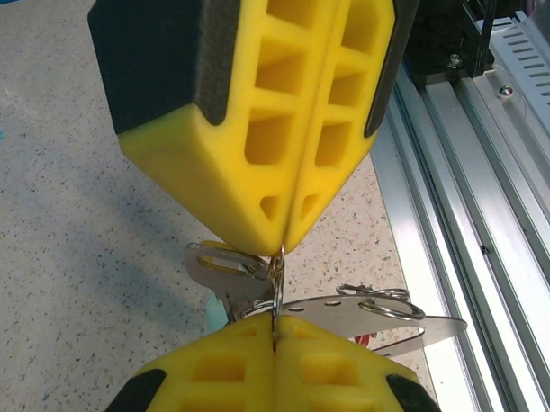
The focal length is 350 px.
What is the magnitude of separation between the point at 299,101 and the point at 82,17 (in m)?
0.564

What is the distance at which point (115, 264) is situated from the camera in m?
0.280

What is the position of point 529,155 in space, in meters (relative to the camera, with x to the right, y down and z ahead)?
(0.193, -0.038, 0.264)

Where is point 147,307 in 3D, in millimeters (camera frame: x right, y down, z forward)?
(-95, 75, 258)

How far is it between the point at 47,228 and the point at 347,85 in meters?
0.326

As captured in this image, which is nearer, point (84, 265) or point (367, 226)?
point (367, 226)

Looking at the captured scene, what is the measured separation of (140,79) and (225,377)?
6.1 cm

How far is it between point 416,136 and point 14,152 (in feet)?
1.335

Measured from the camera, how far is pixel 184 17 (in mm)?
48

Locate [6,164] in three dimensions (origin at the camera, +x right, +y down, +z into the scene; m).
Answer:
(-0.284, -0.044, 0.363)

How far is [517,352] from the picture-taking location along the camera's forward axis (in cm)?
20.5

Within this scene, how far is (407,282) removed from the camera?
23.7 centimetres

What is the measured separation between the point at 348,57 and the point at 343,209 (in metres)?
0.207

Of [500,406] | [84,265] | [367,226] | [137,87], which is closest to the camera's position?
[137,87]

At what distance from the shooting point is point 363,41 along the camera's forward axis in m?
0.073

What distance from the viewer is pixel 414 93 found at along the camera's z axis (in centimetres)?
31.5

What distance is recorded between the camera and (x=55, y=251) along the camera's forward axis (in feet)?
0.974

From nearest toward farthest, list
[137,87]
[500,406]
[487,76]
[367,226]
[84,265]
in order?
1. [137,87]
2. [500,406]
3. [367,226]
4. [84,265]
5. [487,76]

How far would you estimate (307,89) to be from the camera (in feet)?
0.209

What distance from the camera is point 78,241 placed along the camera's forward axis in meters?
0.298

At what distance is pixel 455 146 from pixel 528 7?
189 millimetres

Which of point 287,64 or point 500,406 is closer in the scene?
point 287,64

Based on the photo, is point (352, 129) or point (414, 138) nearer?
point (352, 129)
